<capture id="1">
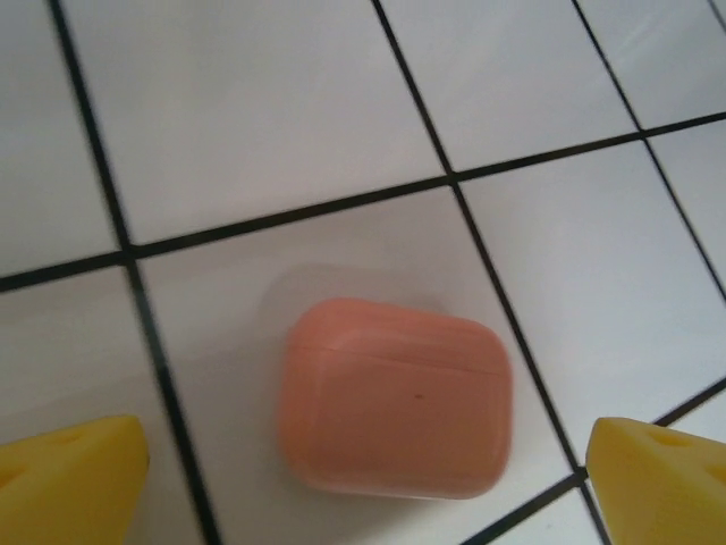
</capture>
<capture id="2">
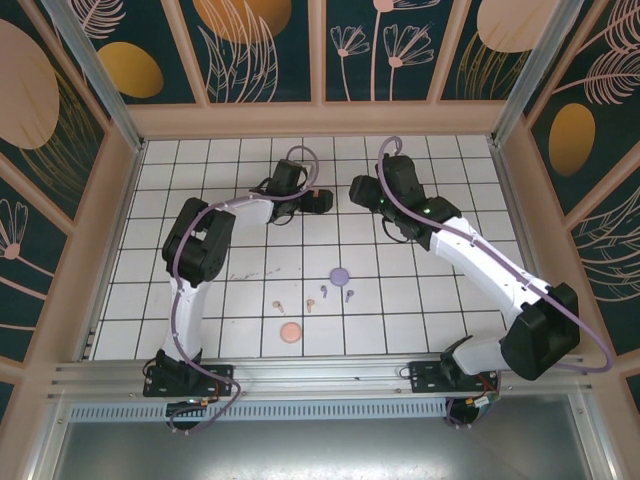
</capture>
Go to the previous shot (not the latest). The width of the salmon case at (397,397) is 6 cm.
